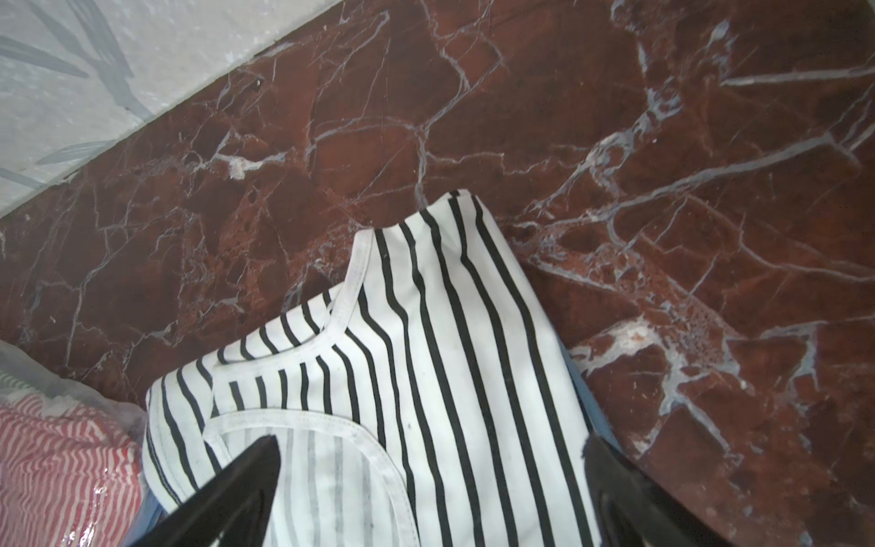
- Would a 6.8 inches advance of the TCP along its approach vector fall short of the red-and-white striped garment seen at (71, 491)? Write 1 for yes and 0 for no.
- 0
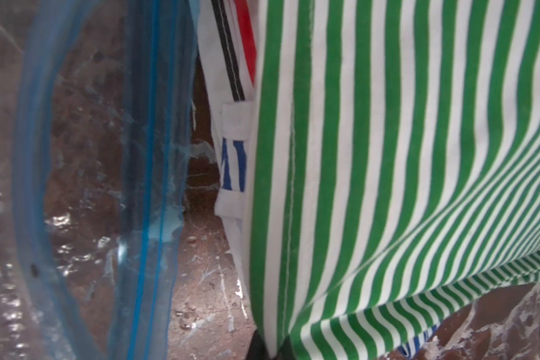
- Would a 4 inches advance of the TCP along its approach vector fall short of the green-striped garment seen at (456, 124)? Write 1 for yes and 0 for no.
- 0
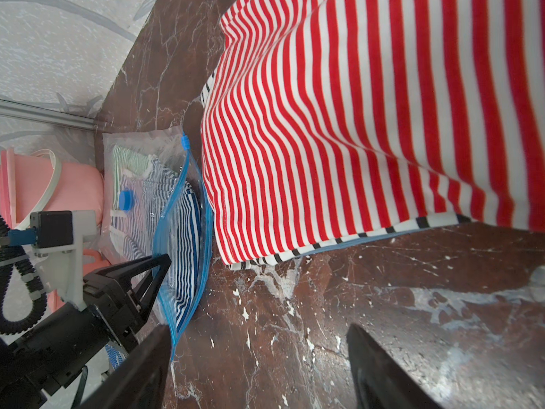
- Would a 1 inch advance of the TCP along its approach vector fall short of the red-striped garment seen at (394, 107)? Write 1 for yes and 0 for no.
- 1
